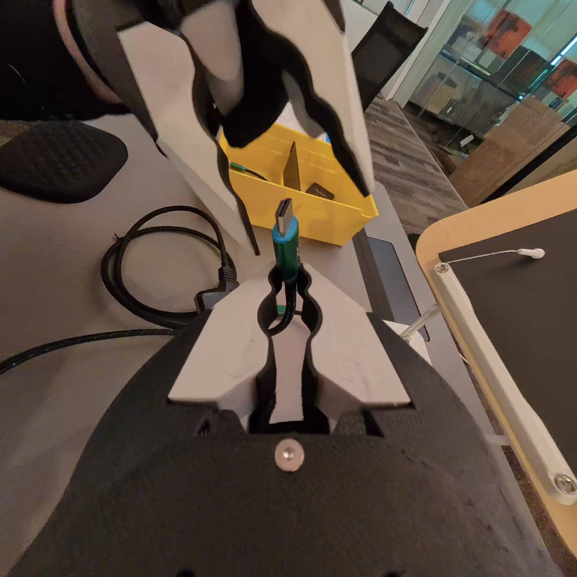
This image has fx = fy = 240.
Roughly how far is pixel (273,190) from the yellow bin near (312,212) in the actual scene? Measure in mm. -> 81
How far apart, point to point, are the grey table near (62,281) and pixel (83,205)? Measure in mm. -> 132
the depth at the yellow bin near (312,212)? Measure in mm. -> 427
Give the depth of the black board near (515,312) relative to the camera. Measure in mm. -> 237
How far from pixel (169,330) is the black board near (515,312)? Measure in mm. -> 376
